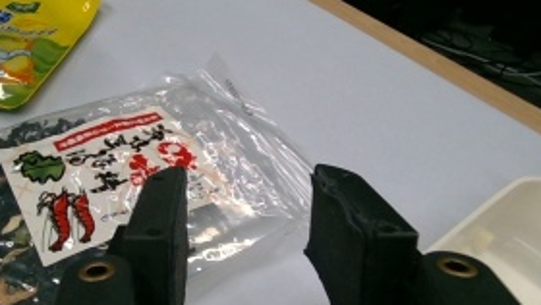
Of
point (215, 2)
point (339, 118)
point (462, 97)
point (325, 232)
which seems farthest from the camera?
point (215, 2)

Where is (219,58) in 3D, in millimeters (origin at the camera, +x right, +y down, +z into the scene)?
(-51, -91, 409)

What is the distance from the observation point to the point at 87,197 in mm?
239

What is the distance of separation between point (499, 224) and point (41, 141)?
0.30 meters

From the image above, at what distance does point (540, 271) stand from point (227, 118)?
235mm

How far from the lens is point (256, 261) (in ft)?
0.84

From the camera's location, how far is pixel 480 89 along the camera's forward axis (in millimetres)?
469

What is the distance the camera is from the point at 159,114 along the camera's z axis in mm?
314

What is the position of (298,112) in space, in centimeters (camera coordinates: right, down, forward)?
(2.3, -3.4, 36.9)

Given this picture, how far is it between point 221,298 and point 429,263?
7.30 inches

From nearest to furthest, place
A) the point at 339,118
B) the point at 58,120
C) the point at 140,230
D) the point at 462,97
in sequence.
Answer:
the point at 140,230 → the point at 58,120 → the point at 339,118 → the point at 462,97

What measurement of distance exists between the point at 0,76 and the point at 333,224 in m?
0.33

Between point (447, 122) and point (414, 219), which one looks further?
point (447, 122)

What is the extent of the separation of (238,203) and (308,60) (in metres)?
0.20

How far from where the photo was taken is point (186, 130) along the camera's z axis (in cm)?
31.7

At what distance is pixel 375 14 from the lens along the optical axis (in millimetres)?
1673

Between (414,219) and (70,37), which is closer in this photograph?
(414,219)

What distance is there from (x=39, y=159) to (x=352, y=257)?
240mm

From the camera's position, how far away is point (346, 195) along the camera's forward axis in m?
0.09

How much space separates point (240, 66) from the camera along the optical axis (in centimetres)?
40.6

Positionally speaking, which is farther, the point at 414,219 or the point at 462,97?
the point at 462,97

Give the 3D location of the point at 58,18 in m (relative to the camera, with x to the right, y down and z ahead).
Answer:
(-0.216, -0.138, 0.409)

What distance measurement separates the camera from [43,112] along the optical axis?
318 millimetres
